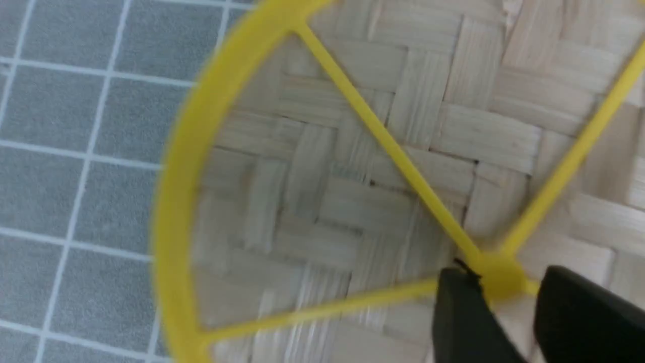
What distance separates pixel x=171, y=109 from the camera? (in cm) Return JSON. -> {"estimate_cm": 20.3}
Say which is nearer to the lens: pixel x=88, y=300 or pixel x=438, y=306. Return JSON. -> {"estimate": "pixel x=438, y=306"}
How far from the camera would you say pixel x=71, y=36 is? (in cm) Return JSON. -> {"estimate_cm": 21.3}
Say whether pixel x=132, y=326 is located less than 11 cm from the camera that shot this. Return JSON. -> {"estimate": false}
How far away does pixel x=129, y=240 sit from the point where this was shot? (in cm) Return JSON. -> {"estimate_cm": 19.6}
